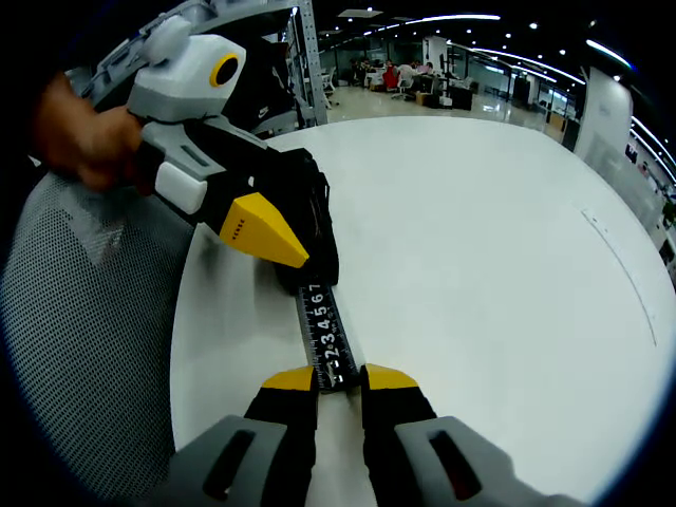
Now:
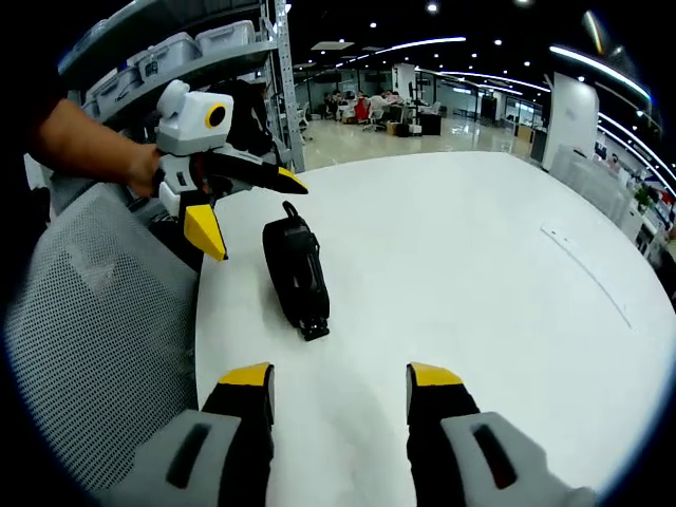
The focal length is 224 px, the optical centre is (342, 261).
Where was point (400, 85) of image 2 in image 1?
[431, 56]
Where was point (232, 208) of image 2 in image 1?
hidden
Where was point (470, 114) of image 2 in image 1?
[502, 94]
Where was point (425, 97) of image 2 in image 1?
[456, 71]
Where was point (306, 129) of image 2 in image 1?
[333, 94]
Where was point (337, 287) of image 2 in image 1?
[348, 246]
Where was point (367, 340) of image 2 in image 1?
[385, 321]
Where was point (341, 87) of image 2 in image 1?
[370, 55]
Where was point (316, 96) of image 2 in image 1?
[343, 62]
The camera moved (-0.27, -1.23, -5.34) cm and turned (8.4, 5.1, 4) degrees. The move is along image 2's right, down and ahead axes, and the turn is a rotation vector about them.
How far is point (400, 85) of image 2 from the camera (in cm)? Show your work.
Same point in image 1: (431, 56)
Lens distortion: too large to triangulate
Depth by eye ≈ 413.5 cm
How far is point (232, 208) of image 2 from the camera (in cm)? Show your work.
Same point in image 1: hidden, so can't triangulate
Depth by eye ≈ 42.5 cm
